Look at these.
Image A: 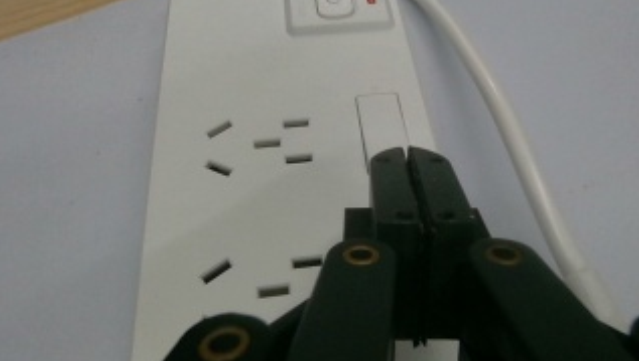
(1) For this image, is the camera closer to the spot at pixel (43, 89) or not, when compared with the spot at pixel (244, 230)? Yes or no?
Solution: no
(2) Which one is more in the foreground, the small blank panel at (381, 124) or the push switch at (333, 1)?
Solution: the small blank panel
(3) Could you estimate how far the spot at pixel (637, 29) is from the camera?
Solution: 18.5 cm
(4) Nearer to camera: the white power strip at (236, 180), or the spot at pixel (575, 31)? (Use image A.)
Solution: the white power strip at (236, 180)
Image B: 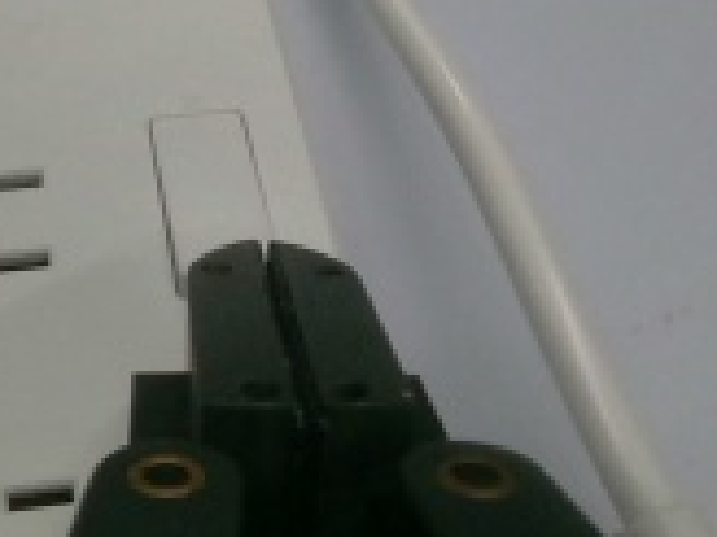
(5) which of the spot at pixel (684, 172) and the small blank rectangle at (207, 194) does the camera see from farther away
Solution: the spot at pixel (684, 172)
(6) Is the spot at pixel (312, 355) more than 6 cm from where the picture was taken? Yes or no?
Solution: yes
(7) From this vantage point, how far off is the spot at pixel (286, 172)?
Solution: 13.4 cm
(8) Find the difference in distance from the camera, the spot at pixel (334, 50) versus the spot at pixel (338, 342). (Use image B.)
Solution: 9.3 cm
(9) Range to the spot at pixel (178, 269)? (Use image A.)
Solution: 11.7 cm
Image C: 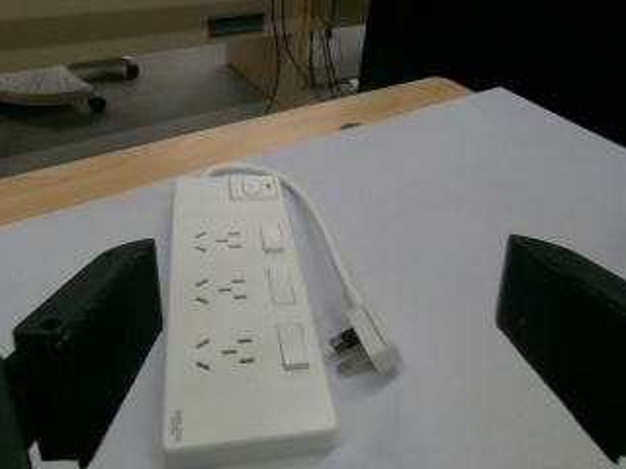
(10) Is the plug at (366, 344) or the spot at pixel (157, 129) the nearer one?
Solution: the plug at (366, 344)
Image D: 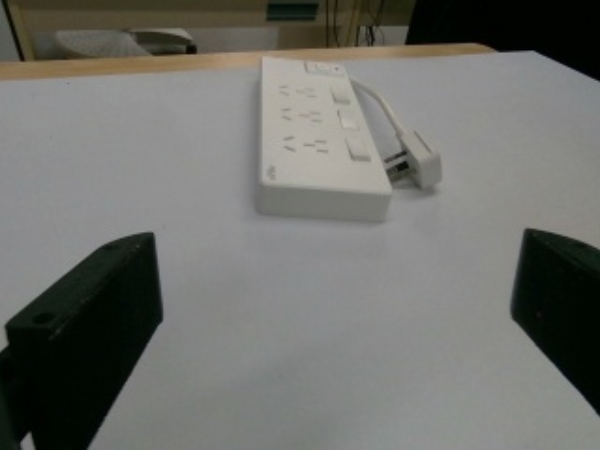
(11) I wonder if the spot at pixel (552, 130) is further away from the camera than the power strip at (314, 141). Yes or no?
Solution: yes
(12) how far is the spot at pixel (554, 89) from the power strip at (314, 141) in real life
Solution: 43.6 cm
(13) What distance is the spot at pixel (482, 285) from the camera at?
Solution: 24.3 cm
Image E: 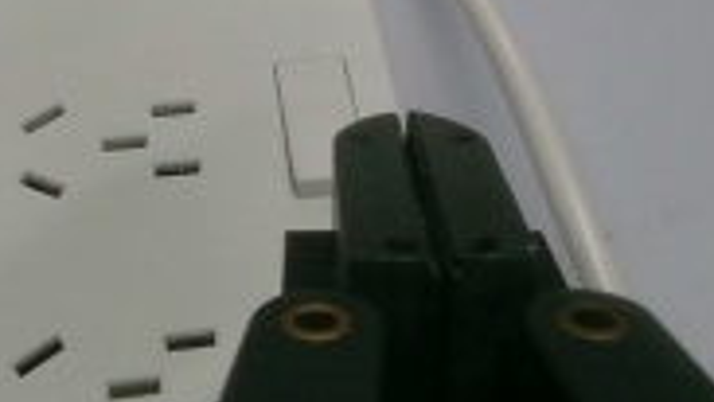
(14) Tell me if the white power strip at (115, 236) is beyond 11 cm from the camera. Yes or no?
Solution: yes
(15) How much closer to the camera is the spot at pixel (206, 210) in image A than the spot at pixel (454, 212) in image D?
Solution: 17.0 cm
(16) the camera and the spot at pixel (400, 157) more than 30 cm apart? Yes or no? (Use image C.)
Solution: yes
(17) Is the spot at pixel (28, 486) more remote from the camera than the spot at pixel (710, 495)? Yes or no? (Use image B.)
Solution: no
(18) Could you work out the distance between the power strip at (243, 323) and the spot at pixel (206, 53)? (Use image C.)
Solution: 233.9 cm
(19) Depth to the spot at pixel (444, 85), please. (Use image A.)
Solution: 17.3 cm
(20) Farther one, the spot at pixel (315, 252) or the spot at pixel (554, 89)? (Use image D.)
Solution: the spot at pixel (554, 89)
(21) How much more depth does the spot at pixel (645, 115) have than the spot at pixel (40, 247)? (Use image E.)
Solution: 5.7 cm
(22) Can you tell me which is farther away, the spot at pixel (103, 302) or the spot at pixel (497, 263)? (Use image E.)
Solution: the spot at pixel (103, 302)
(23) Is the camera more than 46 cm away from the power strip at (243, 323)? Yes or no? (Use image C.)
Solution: no
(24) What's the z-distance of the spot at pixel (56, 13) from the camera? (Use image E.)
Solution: 16.0 cm
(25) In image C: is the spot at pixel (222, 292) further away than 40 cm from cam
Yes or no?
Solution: no
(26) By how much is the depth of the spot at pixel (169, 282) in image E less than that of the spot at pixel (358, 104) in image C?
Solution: 43.9 cm
